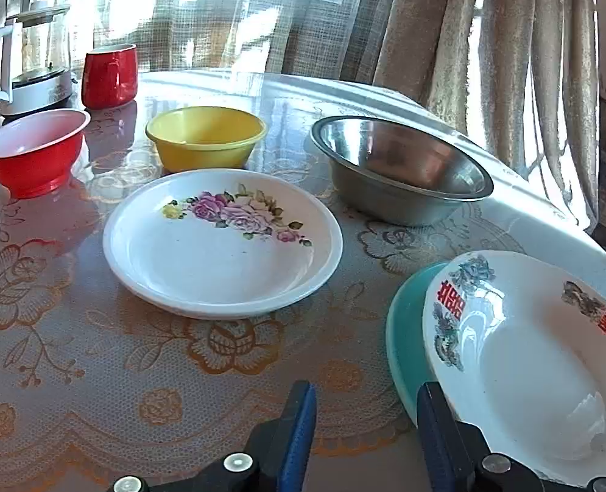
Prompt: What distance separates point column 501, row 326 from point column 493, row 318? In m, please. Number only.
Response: 0.009

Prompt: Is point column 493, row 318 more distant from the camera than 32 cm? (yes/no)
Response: No

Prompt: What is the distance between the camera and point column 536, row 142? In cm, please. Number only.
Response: 102.1

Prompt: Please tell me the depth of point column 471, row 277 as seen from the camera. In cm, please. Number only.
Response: 21.9

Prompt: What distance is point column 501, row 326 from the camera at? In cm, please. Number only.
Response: 21.3

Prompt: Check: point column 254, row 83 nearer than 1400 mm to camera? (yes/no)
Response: Yes

